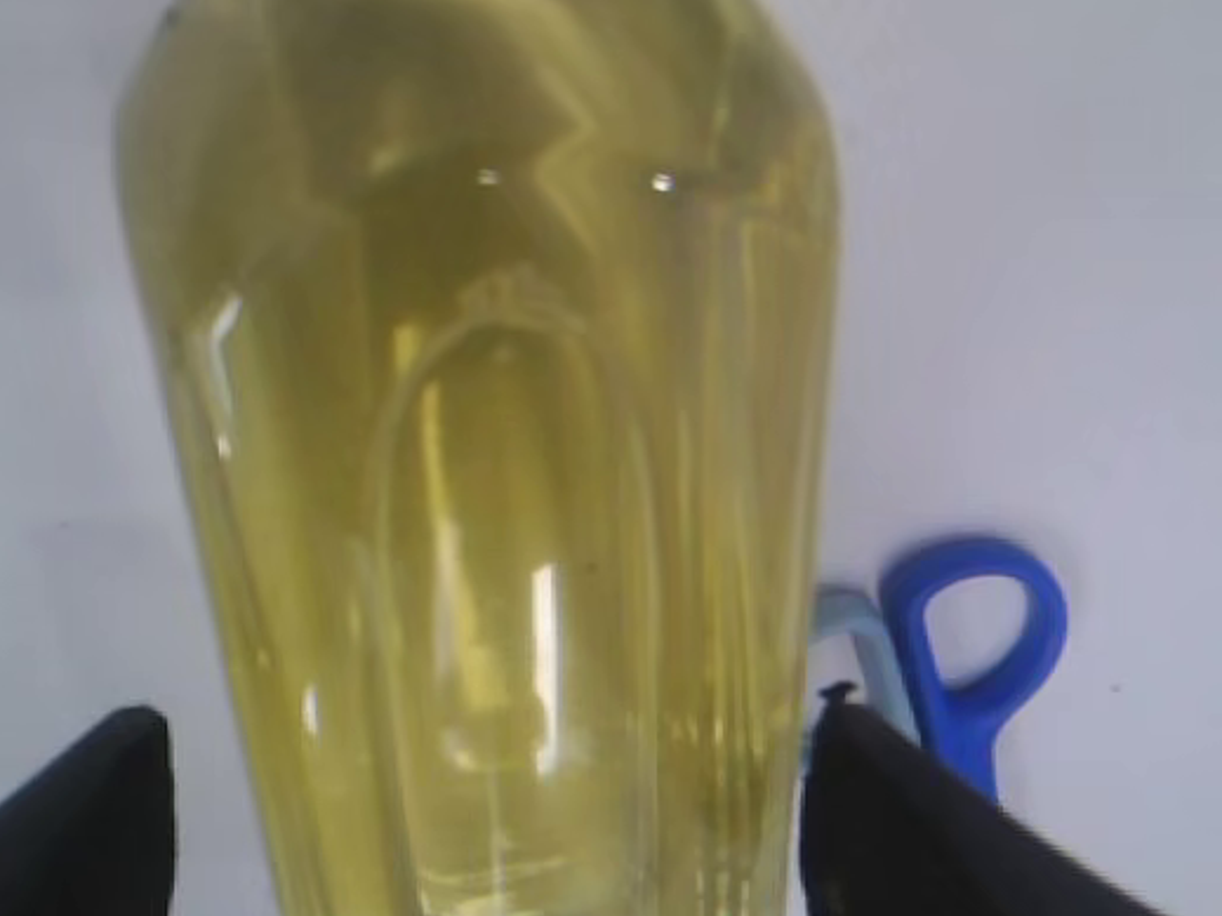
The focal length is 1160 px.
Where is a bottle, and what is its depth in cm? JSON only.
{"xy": [481, 227], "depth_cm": 13.4}
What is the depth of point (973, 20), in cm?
13.8
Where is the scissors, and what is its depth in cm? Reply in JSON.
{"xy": [957, 721], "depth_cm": 18.8}
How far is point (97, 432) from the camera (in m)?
0.151
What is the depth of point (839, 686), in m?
0.187
